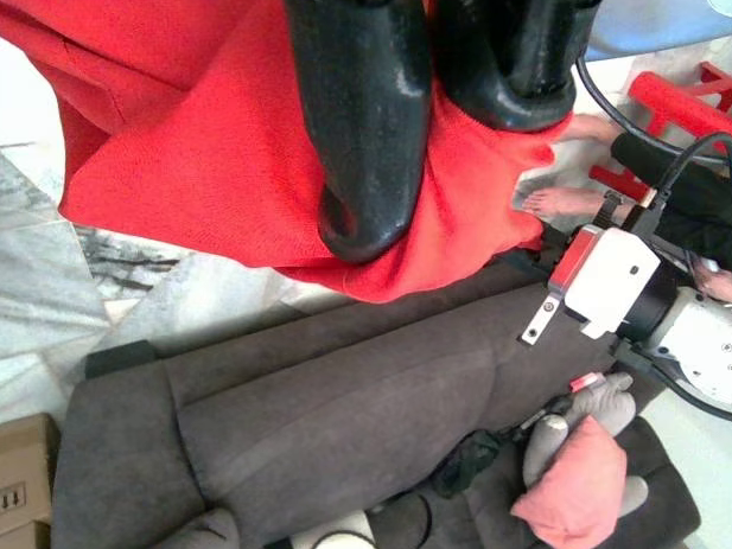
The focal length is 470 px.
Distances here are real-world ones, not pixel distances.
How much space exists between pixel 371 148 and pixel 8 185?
869 mm

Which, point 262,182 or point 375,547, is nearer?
point 262,182

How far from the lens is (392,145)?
0.199ft

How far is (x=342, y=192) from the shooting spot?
0.223ft

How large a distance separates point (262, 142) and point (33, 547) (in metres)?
1.100

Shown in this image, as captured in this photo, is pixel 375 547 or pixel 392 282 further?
pixel 375 547

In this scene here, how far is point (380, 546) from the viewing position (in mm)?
1126

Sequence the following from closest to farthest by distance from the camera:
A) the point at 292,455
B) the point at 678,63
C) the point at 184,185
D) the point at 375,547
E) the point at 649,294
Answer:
1. the point at 184,185
2. the point at 649,294
3. the point at 292,455
4. the point at 375,547
5. the point at 678,63

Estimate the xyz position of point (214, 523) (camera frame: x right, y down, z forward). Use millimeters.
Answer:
(-255, 419, 780)

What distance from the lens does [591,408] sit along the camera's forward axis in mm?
1378

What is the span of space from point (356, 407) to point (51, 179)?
2.188 feet

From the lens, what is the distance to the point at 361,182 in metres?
0.065

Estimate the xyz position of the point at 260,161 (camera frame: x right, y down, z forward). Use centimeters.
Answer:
(-2.2, -2.4, 9.9)

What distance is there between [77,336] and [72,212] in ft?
3.199

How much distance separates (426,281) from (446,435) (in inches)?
42.46

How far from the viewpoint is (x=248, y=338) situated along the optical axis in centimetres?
104.5

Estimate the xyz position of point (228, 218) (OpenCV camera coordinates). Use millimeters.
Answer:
(-31, -13, 106)

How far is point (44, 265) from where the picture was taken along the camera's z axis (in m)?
0.827

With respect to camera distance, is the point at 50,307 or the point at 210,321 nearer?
the point at 50,307

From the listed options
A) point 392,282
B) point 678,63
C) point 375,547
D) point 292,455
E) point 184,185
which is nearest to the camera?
point 392,282

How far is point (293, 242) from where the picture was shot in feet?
0.344

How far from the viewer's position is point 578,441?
1292 millimetres
